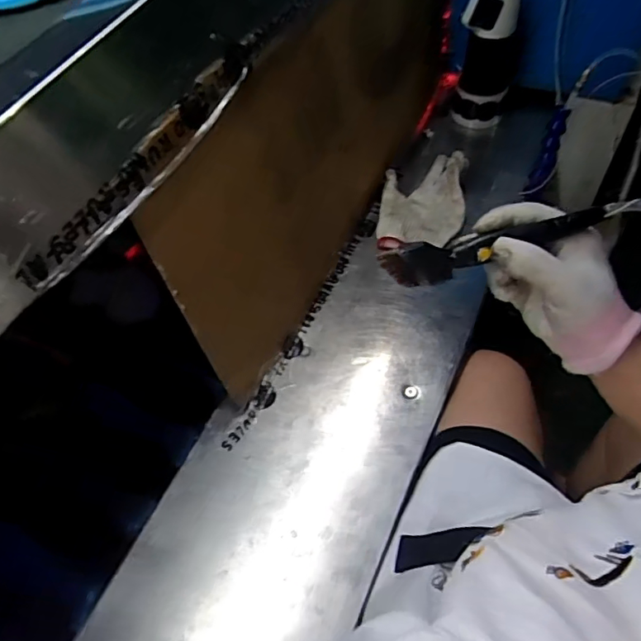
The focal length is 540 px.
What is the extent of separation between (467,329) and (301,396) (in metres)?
0.222

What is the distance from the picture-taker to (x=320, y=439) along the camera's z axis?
0.601m

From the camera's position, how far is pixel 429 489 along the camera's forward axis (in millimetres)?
469

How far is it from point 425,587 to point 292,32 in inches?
19.28

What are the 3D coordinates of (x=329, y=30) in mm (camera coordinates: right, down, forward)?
(9, -304, 566)

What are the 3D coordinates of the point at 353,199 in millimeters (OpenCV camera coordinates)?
(44, -162, 724)

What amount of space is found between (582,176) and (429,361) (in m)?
0.609

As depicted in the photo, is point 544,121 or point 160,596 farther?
point 544,121

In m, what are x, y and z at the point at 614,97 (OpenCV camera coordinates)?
(0.468, -0.356, 0.862)

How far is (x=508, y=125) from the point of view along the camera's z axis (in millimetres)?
874

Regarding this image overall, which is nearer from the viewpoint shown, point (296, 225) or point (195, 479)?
point (195, 479)

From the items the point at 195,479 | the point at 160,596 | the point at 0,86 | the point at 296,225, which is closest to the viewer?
the point at 0,86

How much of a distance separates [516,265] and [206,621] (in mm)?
431

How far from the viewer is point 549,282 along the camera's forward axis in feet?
1.120

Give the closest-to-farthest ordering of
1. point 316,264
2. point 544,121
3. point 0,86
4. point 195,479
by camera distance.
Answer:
1. point 0,86
2. point 195,479
3. point 316,264
4. point 544,121

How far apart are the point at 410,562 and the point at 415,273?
0.232 m

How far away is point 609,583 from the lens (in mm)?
236

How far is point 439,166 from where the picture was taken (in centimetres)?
80.2

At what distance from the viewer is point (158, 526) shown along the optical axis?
561 millimetres

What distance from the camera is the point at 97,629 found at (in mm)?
511

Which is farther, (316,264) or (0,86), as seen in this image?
(316,264)

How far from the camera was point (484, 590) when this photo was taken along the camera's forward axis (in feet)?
0.799

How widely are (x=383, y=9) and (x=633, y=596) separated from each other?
73.9 centimetres
